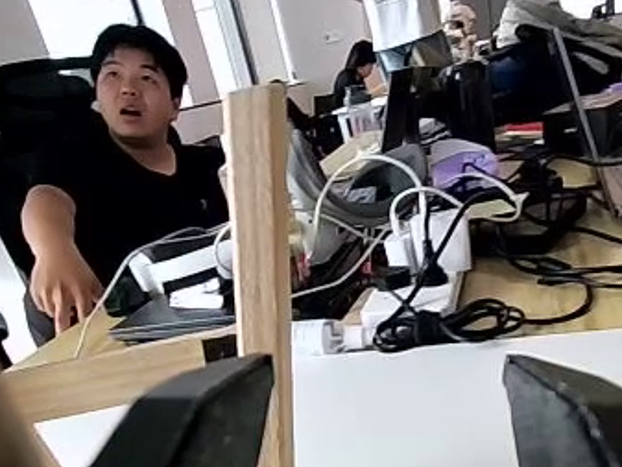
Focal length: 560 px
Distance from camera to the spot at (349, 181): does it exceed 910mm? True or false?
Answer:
False.
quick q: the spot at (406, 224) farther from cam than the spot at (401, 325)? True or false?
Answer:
True.
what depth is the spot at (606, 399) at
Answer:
Looks like 68mm.
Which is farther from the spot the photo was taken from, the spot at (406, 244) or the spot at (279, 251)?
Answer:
The spot at (406, 244) sits farther back.
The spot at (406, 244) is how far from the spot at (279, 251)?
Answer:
Around 430mm, point to point.
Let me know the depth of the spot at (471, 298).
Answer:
Somewhere near 591mm.
